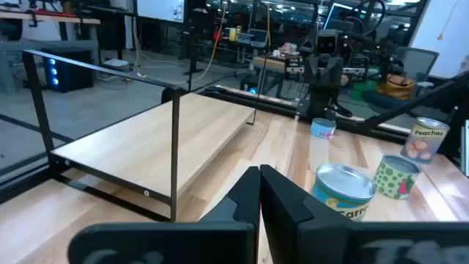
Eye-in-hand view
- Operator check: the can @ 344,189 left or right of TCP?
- Right.
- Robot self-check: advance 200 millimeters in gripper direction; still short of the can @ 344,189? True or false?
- False.
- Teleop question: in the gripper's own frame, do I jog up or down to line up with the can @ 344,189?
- Down.
